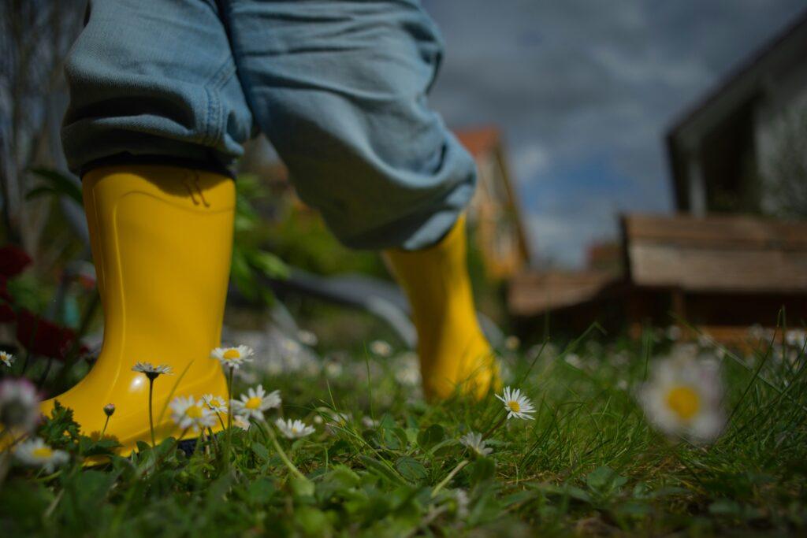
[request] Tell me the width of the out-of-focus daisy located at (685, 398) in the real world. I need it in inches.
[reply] 0.9in.
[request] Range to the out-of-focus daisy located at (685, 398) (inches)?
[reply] 7.6in.
